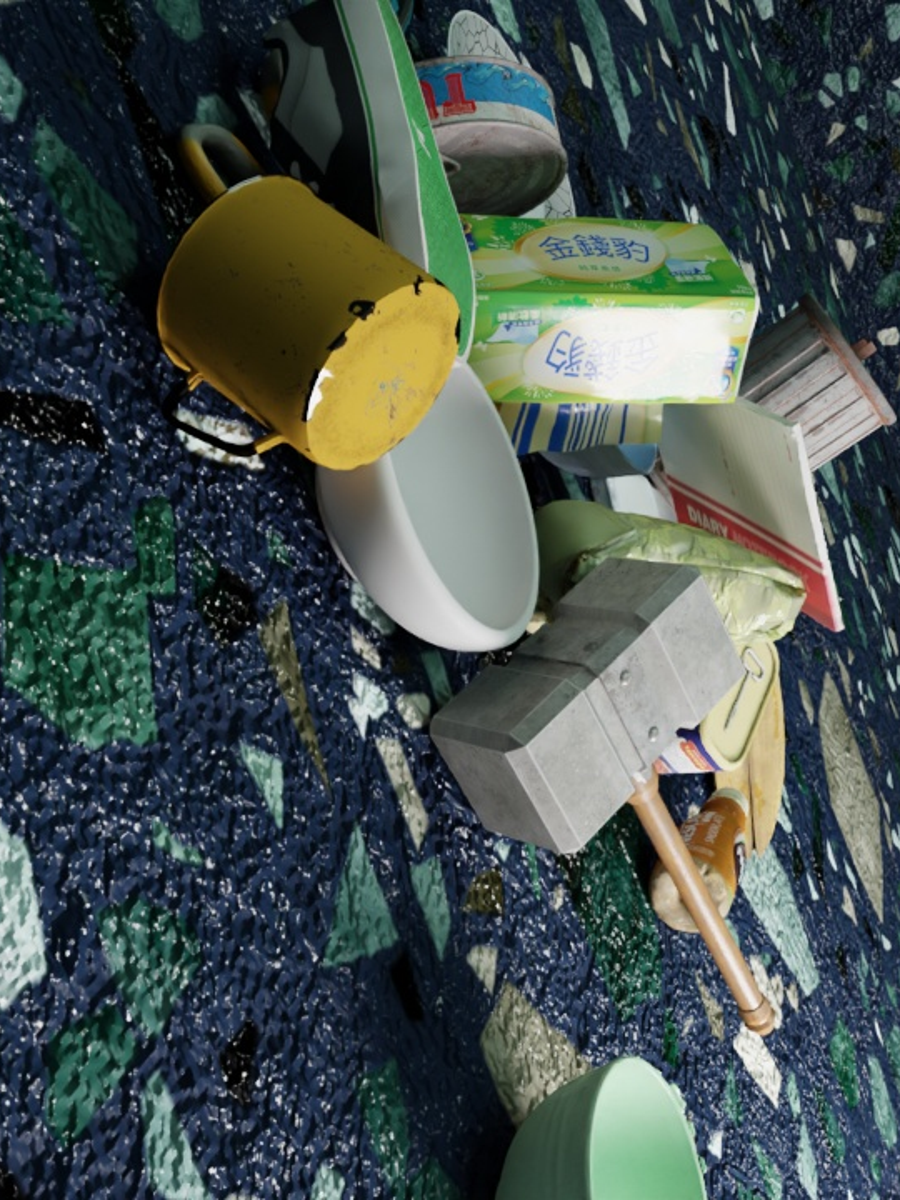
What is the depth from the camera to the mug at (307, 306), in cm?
67.5
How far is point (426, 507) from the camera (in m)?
0.77
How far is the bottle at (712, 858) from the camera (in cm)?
112.6
